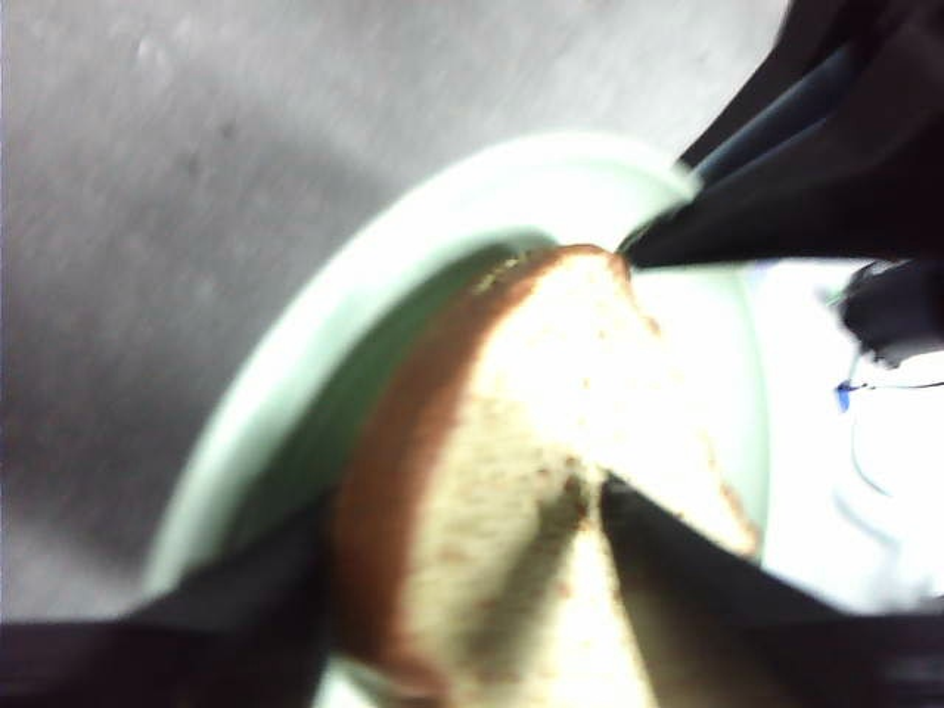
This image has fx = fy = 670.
Q1. What offset, measured in the gripper's frame, separates the fingertips from the bread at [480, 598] (cm)? Answer in JSON. Use signs: + is right and up and forward.
A1. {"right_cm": 0.0, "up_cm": -0.2, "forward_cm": -2.9}

Q2. gap between jaw tips and the pale green plate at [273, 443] (cm)? Answer in JSON.
A2. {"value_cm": 4.4}

